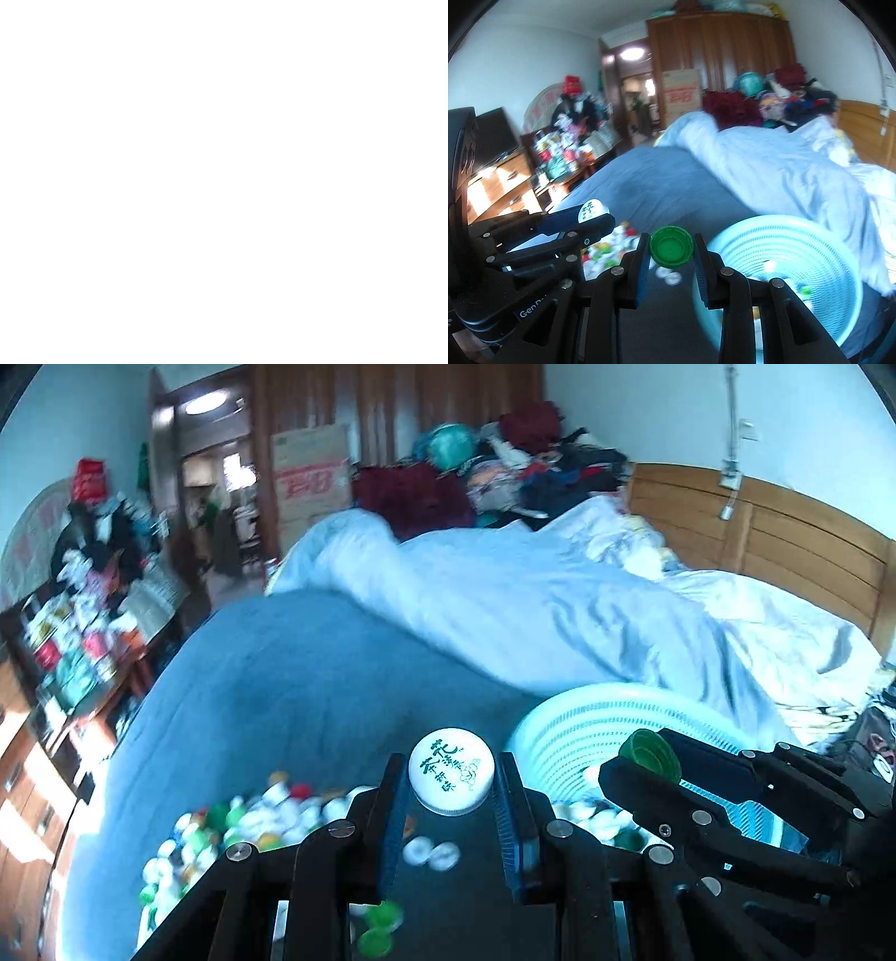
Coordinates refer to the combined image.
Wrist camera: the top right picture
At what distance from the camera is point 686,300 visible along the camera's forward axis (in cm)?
31.8

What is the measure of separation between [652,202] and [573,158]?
125.8cm

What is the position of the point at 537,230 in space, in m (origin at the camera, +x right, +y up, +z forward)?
(-0.115, -0.032, 0.117)

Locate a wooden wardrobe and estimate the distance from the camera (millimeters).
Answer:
(722, 56), 1533 millimeters

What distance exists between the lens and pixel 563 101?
143.5 cm

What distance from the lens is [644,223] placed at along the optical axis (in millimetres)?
578

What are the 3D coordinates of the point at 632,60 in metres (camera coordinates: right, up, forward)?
(-0.724, 2.661, 2.631)

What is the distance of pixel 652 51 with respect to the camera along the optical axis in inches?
65.41

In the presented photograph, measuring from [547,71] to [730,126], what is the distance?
215.4 centimetres

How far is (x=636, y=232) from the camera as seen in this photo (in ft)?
1.77

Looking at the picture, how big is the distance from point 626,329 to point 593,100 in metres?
2.39

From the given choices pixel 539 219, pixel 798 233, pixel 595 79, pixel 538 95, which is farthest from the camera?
pixel 595 79

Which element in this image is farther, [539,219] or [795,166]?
[795,166]

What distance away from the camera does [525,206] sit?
98.1 cm

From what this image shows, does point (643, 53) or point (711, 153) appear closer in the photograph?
point (711, 153)

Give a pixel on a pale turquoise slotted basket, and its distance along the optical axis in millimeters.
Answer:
(798, 246), 333 millimeters

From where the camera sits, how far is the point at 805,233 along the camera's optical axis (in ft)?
1.04

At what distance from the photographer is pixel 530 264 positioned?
0.219 ft

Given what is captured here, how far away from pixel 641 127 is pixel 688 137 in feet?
10.79
